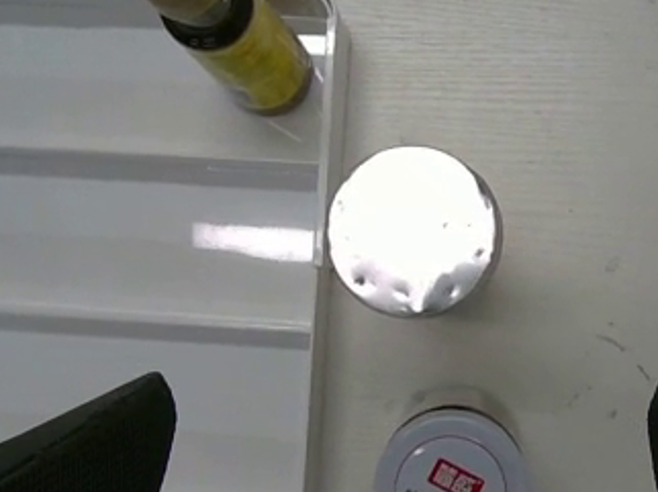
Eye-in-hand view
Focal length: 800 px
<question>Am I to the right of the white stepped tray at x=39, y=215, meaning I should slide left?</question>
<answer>yep</answer>
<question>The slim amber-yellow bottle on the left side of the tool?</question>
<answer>yep</answer>
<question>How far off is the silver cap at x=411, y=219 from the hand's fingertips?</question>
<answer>roughly 12.0cm</answer>
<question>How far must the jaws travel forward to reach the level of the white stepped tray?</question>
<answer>roughly 21.6cm</answer>
